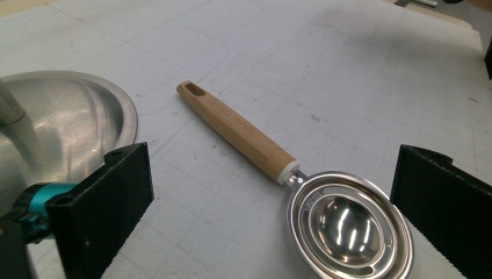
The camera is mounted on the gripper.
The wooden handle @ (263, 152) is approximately 1.9 cm in width.
